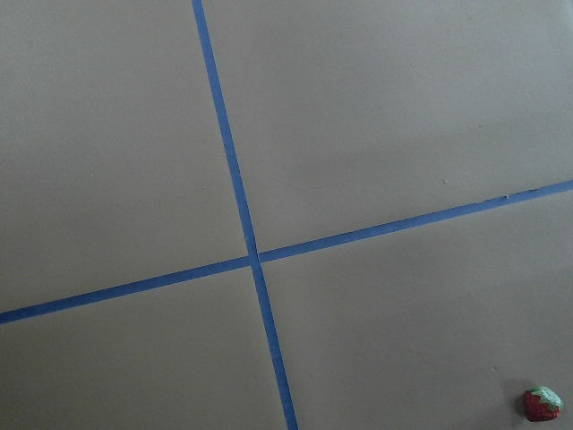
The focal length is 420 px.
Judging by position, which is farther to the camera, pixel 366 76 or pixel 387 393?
pixel 366 76

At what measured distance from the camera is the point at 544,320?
420mm

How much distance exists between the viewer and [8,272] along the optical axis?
15.14 inches

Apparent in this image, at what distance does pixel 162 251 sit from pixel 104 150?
0.114m

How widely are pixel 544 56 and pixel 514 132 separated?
3.75 inches

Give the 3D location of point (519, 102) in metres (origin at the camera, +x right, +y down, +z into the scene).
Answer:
(0.249, -0.123, 0.444)

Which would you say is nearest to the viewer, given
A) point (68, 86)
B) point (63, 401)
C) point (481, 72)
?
point (63, 401)

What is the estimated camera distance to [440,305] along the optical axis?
1.357ft

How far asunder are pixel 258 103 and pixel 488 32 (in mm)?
263

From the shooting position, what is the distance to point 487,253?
1.389 ft

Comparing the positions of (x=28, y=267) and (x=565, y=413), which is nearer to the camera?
(x=28, y=267)

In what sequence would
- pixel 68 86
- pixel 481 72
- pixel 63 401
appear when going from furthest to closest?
1. pixel 481 72
2. pixel 68 86
3. pixel 63 401

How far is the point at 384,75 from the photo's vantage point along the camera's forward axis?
1.428ft

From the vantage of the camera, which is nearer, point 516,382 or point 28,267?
point 28,267

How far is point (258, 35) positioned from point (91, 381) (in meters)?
0.372

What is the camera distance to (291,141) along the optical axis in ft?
1.378

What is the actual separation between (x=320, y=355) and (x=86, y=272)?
0.235 m

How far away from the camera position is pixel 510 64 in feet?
1.470

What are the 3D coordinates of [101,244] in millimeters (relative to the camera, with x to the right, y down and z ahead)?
(-175, 25, 394)

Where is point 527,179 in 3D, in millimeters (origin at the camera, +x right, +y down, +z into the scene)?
(252, -40, 435)

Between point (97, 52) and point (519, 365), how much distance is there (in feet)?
1.716

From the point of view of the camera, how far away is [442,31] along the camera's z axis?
17.56 inches

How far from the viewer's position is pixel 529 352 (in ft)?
1.363
